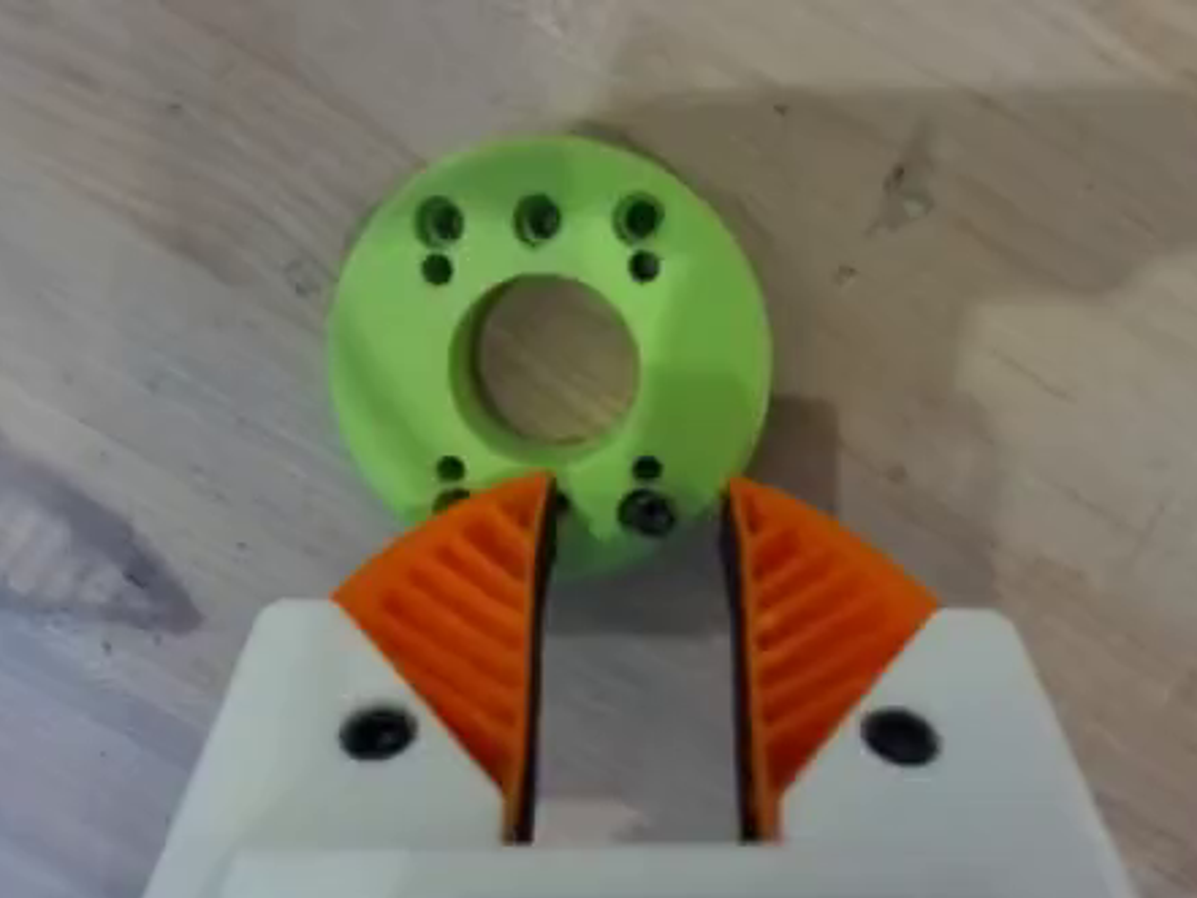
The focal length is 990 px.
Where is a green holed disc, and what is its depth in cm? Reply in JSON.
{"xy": [555, 204], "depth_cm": 18.8}
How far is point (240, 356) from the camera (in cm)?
22.1
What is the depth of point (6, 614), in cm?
23.8
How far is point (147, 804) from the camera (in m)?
0.25
